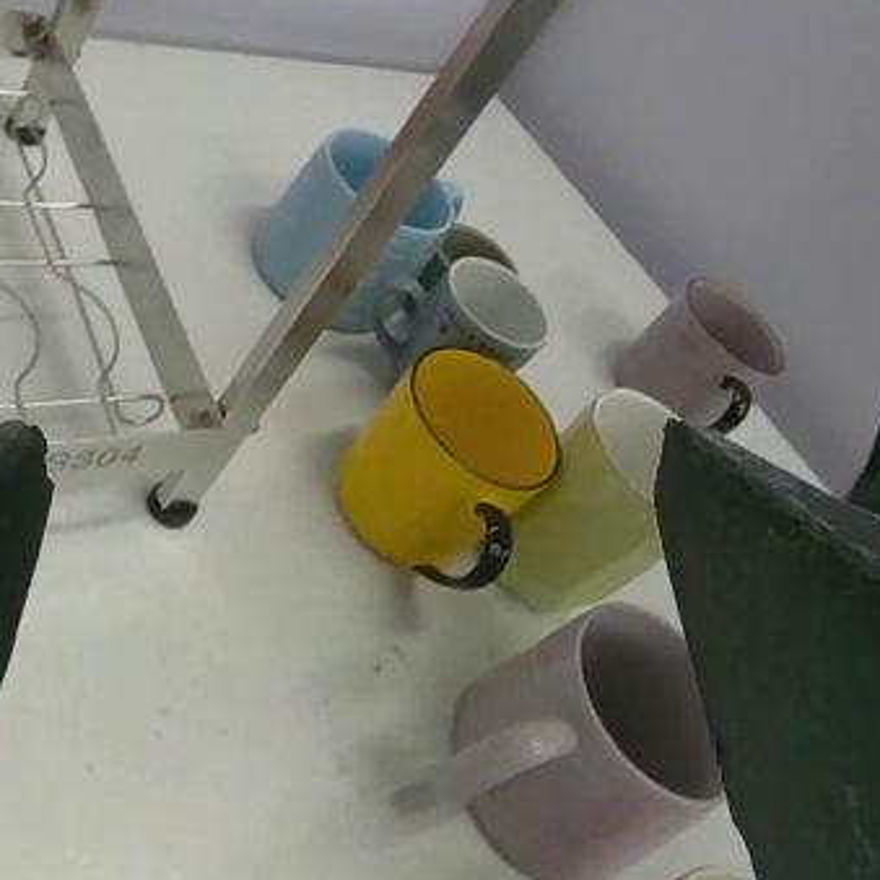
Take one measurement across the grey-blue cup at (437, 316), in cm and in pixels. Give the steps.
True span ≈ 9.9 cm
Endpoints: (375, 319), (543, 311)
Apparent span = √((543 − 375)² + (319 − 311)²) = 168 px
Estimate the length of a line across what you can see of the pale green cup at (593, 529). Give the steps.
True span ≈ 12.5 cm
Endpoints: (549, 610), (661, 405)
Apparent span = √((661 − 549)² + (610 − 405)²) = 234 px
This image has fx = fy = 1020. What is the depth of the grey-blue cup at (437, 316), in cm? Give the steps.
Depth = focal length × true span / apparent span = 1020 × 9.9 / 168 = 60.1 cm
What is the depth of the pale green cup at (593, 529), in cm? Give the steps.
Depth = focal length × true span / apparent span = 1020 × 12.5 / 234 = 54.5 cm
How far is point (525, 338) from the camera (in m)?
0.58
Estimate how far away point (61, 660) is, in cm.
40.0
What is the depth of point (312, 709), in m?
0.44
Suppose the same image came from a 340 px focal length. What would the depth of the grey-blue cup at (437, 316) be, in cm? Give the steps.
Depth = focal length × true span / apparent span = 340 × 9.9 / 168 = 20.0 cm
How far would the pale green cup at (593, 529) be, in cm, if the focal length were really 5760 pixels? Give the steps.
Depth = focal length × true span / apparent span = 5760 × 12.5 / 234 = 307.7 cm
